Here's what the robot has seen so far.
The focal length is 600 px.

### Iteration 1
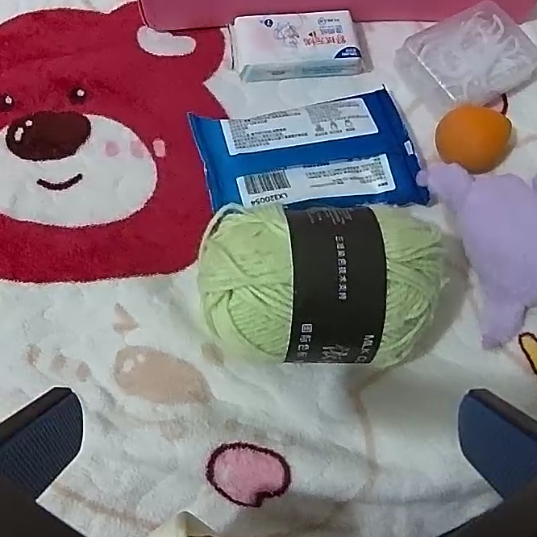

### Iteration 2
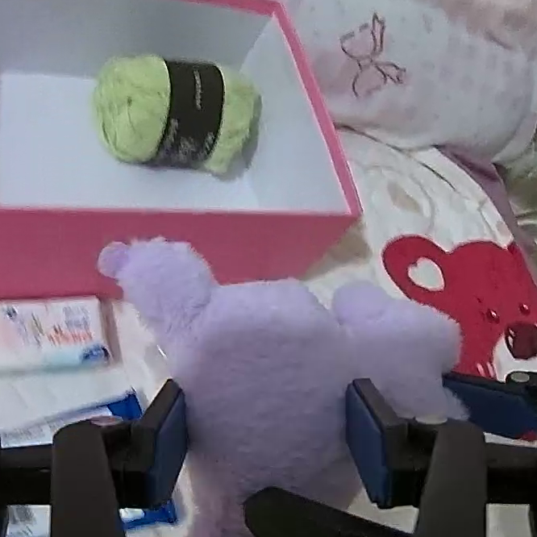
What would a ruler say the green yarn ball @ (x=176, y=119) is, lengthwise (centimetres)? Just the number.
12.4

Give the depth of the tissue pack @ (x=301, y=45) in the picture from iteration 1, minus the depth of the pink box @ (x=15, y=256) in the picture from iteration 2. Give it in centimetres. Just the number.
7.0

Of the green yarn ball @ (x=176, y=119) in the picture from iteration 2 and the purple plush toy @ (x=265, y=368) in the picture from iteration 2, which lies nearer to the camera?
purple plush toy

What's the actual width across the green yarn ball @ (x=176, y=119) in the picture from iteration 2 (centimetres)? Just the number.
8.0

